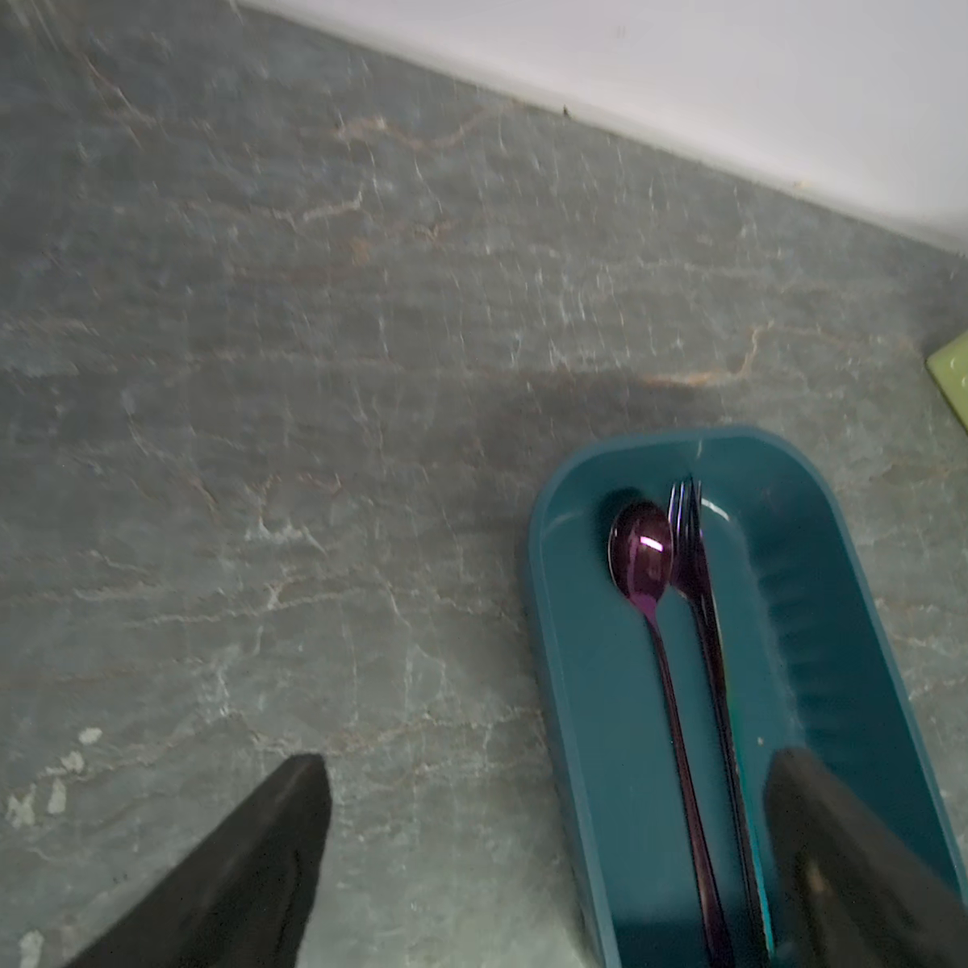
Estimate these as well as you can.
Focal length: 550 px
Relative to the gripper, the teal tub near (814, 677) is on the right.
To reach the spoon near (642, 552), the hand has to go right.
